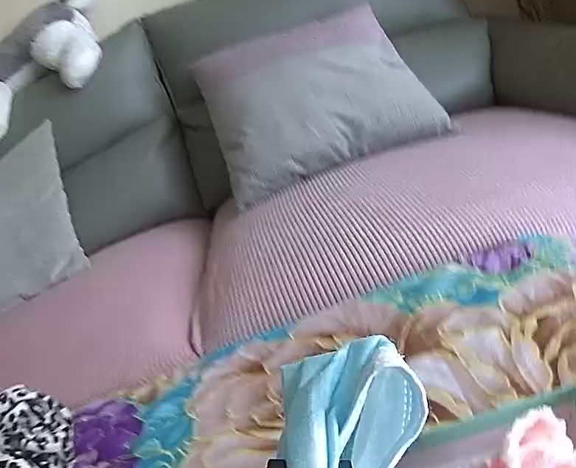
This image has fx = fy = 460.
[request] How much is the distance from the blue mask at (347, 409) to the spot at (46, 354)?
Options: 100.4 centimetres | 57.7 centimetres
[reply] 57.7 centimetres
[request] How much is the distance from the spot at (377, 178) to the spot at (142, 215)?
Options: 200.6 centimetres | 387.8 centimetres | 103.7 centimetres | 53.6 centimetres
[reply] 53.6 centimetres
[request] How much is the distance from the spot at (220, 312) to the spot at (78, 172)?
Options: 30.3 centimetres | 65.1 centimetres
[reply] 65.1 centimetres
[request] How much is the distance from the spot at (226, 280) to the spot at (102, 127)?
Options: 112.4 centimetres | 64.1 centimetres
[reply] 64.1 centimetres
[request] the depth at the spot at (226, 280)?
Options: 31.5 centimetres | 17.1 centimetres | 106.9 centimetres | 58.0 centimetres
[reply] 58.0 centimetres
[request] How far is the blue mask at (347, 409) from where the picture was taken?
Options: 12.3 centimetres | 26.6 centimetres
[reply] 12.3 centimetres
[request] How far does the spot at (377, 178) lie from the point of view of this shot?
Options: 66.3 centimetres | 103.4 centimetres | 161.2 centimetres | 251.5 centimetres
[reply] 66.3 centimetres
